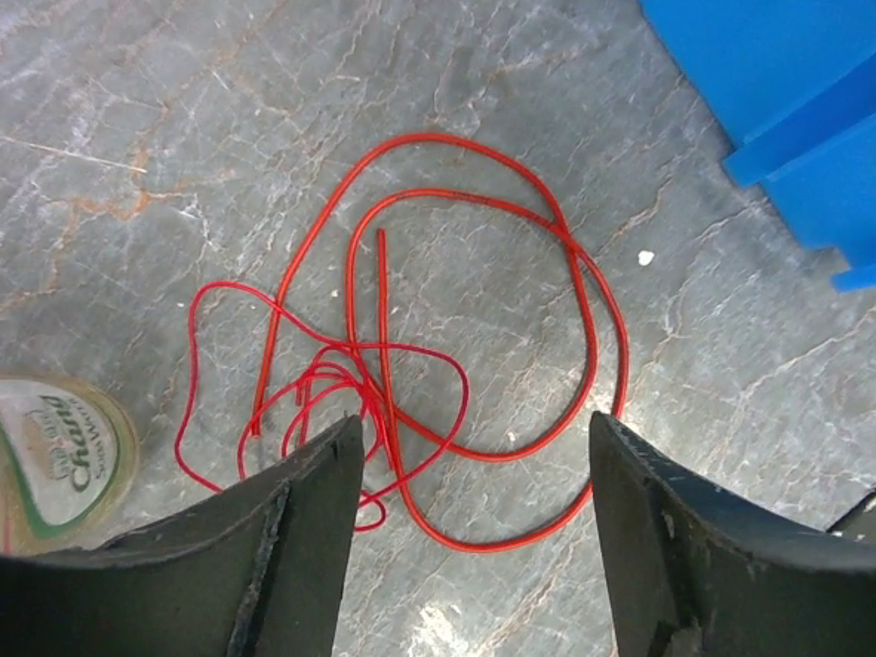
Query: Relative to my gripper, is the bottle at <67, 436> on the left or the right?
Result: Left
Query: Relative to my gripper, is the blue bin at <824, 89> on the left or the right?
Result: Right
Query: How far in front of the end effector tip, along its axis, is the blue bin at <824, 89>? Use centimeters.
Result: Around 10.5 cm
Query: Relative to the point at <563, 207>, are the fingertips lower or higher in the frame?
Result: Lower
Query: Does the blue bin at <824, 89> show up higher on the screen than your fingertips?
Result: Yes
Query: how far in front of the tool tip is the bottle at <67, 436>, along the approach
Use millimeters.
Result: Around 17 mm
